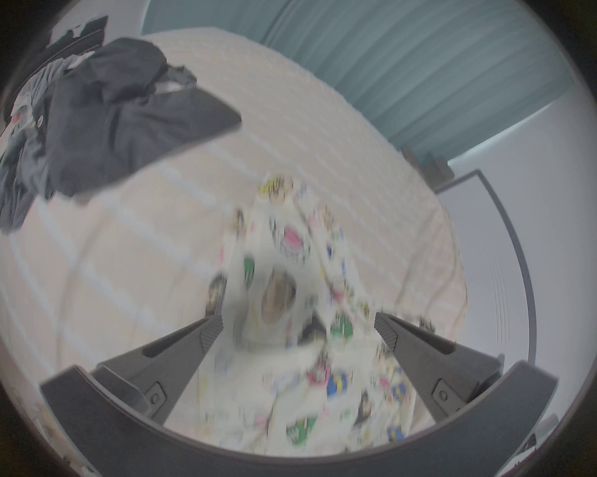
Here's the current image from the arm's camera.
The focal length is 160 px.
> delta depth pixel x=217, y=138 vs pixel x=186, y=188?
4.6 centimeters
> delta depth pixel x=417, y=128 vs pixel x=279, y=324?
79.3 centimeters
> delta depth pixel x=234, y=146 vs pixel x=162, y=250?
9.1 centimeters
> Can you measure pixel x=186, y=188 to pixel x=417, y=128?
158.6 centimeters
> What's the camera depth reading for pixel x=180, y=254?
14.8 centimeters
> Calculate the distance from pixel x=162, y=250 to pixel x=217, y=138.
19.2 centimeters
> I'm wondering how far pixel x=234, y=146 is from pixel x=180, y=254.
18.7 centimeters
